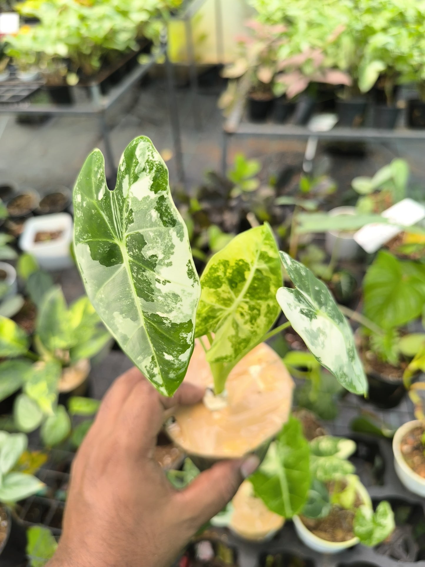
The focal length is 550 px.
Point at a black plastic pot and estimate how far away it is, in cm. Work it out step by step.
Position in the image: (385, 390)
Edge pixels: (366, 375), (401, 401)
Size in pixels = √((401 − 366)² + (401 − 375)²) = 44 px
Actual size ≈ 5.4 cm
Depth = focal length × actual size ÷ size in pixels = 550 × 5.4 ÷ 44 = 67.5 cm
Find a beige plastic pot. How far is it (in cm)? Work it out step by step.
Position in the image: (238, 409)
Edge pixels: (185, 451), (284, 366)
Size in pixels = √((284 − 185)² + (451 − 366)²) = 130 px
Actual size ≈ 9.6 cm
Depth = focal length × actual size ÷ size in pixels = 550 × 9.6 ÷ 130 = 40.6 cm
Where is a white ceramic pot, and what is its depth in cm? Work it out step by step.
Position in the image: (324, 543)
Edge pixels: (306, 545), (371, 503)
Size in pixels = √((371 − 306)² + (545 − 503)²) = 77 px
Actual size ≈ 7.8 cm
Depth = focal length × actual size ÷ size in pixels = 550 × 7.8 ÷ 77 = 55.7 cm
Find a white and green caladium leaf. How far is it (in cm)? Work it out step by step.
Position in the image: (137, 261)
Edge pixels: (96, 149), (169, 395)
Size in pixels = √((169 − 96)² + (395 − 149)²) = 257 px
Actual size ≈ 13.3 cm
Depth = focal length × actual size ÷ size in pixels = 550 × 13.3 ÷ 257 = 28.5 cm
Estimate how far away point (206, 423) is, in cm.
39.6
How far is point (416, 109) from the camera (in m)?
0.900
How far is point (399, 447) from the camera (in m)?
0.611
